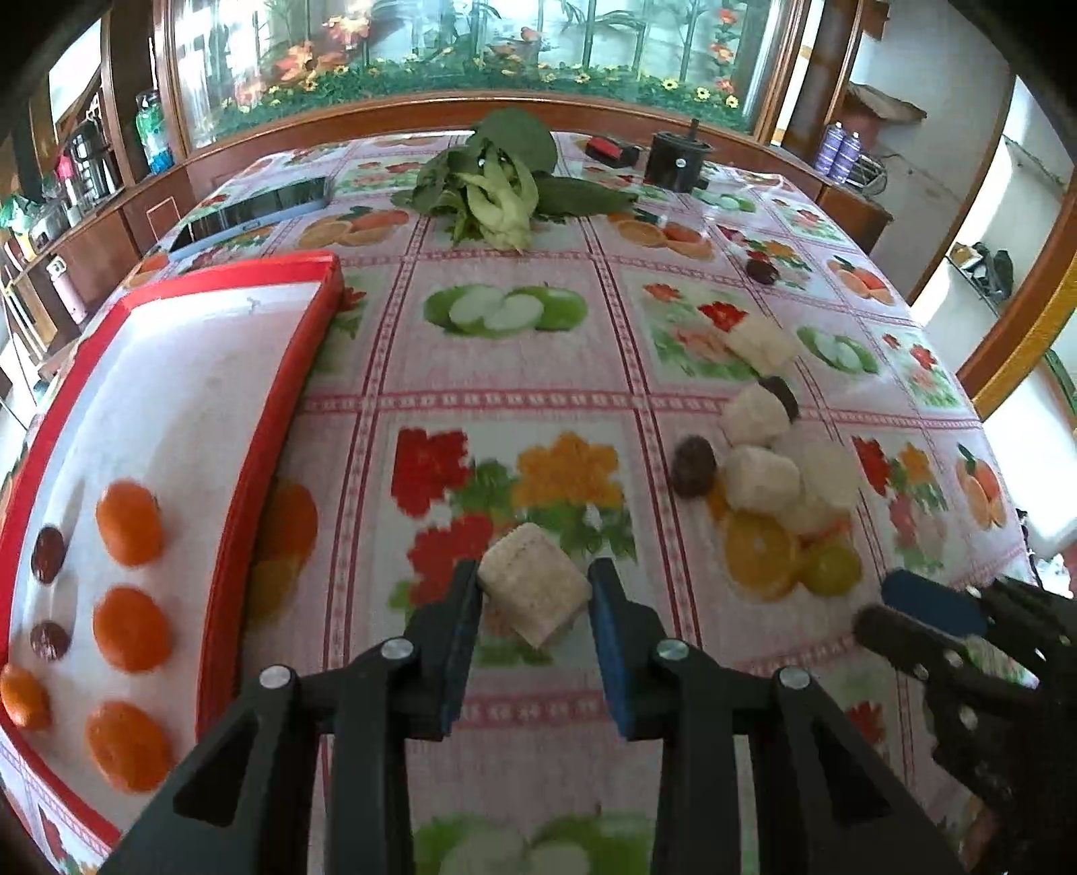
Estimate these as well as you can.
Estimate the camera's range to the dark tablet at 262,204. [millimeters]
265 millimeters

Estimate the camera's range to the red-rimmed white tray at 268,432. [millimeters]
129 millimeters

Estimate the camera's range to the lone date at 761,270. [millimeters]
252 millimeters

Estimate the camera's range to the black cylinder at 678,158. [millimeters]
318 millimeters

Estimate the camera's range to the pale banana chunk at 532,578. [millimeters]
103 millimeters

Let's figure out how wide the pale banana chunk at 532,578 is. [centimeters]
2.9 centimeters

